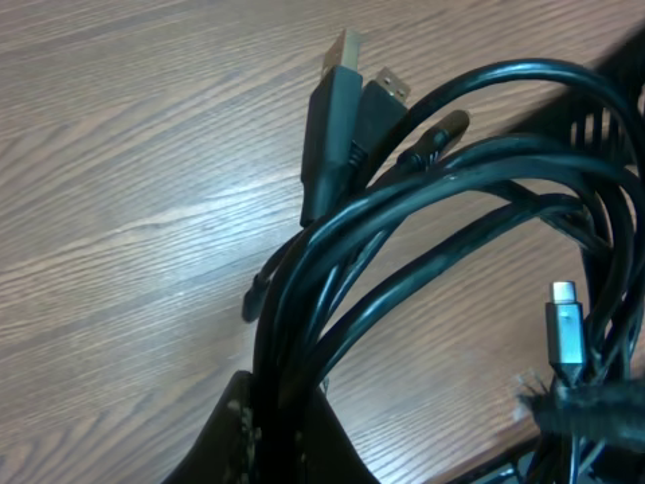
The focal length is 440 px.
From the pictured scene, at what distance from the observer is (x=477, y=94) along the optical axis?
1.740 feet

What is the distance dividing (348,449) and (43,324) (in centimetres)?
43.3

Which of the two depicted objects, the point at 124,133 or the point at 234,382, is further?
the point at 124,133

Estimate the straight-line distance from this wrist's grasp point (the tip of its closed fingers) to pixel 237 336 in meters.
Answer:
0.36

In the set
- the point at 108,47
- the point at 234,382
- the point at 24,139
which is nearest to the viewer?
the point at 234,382

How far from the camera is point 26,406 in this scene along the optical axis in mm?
385

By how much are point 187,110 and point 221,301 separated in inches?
8.05

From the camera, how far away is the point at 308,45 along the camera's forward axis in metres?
0.49

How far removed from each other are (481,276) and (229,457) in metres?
0.48

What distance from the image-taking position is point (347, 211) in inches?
3.42

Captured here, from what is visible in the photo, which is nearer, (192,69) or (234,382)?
(234,382)

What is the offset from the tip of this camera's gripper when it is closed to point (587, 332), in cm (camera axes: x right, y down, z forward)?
(8.9, -0.6, 4.3)

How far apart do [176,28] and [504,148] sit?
0.46 meters

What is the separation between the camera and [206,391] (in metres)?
0.42

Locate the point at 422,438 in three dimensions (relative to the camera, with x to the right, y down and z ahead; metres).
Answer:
(0.105, 0.207, 0.468)

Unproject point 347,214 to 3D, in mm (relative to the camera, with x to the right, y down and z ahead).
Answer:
(5, -5, 87)

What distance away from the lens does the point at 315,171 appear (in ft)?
0.31

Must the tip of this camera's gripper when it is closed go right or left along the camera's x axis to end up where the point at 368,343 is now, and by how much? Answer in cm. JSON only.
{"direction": "right", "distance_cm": 5.7}

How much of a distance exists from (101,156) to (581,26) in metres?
0.60

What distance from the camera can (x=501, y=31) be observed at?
550 millimetres

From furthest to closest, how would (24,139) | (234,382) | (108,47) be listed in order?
(108,47) → (24,139) → (234,382)

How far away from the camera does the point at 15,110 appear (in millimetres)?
413

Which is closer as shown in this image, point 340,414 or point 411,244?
point 340,414

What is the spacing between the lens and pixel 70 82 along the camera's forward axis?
0.43m

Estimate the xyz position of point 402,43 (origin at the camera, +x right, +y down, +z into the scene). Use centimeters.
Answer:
(9.2, -23.2, 51.8)

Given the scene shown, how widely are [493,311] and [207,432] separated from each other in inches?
19.15

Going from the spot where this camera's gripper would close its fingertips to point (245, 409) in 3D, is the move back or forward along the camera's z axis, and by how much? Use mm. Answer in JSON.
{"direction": "back", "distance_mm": 20}
